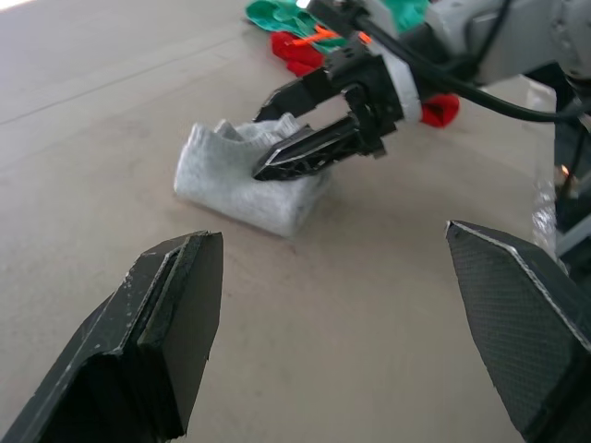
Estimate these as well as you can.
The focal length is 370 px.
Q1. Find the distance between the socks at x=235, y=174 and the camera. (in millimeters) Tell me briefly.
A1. Seen from the camera, the socks at x=235, y=174 lies at a depth of 228 mm.

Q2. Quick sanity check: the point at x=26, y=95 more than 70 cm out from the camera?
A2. No.

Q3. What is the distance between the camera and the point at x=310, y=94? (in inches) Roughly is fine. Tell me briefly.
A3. In this image, the depth of the point at x=310, y=94 is roughly 11 in.

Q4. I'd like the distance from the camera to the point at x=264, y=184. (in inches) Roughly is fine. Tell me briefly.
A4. From where the picture was taken, the point at x=264, y=184 is about 9 in away.

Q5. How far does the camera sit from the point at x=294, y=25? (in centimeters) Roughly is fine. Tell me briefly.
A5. The point at x=294, y=25 has a depth from the camera of 43 cm.

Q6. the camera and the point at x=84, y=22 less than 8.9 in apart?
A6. No.

